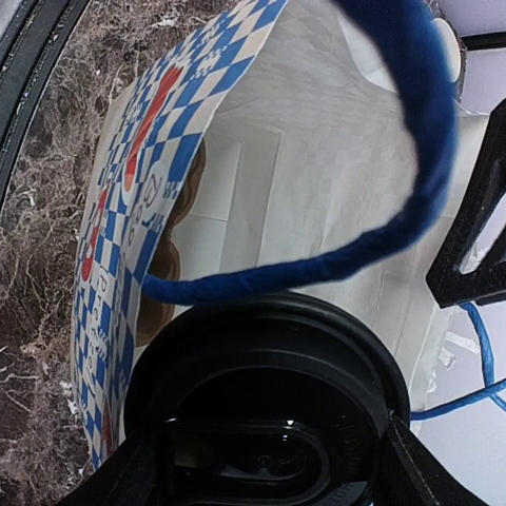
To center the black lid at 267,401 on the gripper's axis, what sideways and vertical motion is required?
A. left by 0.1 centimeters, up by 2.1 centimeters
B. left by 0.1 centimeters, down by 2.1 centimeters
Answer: A
